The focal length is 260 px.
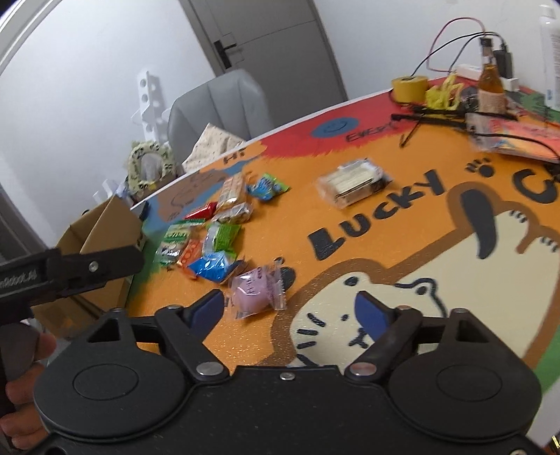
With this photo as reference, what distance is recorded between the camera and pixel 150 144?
4.757 feet

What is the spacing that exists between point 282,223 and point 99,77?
2056mm

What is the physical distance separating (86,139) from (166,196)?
1820 millimetres

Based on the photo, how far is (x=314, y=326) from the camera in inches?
7.64

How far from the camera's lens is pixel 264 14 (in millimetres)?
1353

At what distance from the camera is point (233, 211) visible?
0.323 metres

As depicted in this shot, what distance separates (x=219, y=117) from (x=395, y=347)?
1141 millimetres

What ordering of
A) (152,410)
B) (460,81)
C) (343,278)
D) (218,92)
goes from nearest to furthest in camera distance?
(152,410) < (343,278) < (460,81) < (218,92)

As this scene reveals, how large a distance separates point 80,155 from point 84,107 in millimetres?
416

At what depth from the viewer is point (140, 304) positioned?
0.949 feet

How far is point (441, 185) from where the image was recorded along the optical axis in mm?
250

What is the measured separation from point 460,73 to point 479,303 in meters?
0.667

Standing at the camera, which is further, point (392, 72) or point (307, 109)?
point (307, 109)

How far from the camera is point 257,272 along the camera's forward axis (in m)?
0.222

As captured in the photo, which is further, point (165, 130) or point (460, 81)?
point (165, 130)

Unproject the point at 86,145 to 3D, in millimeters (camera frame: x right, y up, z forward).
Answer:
(-1634, 693, 1572)

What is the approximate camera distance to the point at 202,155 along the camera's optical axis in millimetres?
1003

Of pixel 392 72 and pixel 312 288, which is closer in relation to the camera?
pixel 312 288

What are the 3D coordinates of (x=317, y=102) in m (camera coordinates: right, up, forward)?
(0.230, 0.992, 1.844)

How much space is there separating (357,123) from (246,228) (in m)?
0.289

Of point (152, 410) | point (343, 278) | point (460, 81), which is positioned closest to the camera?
point (152, 410)

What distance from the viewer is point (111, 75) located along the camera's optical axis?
52.48 inches

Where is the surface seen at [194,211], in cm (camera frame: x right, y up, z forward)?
(-13.6, 2.8, 36.4)
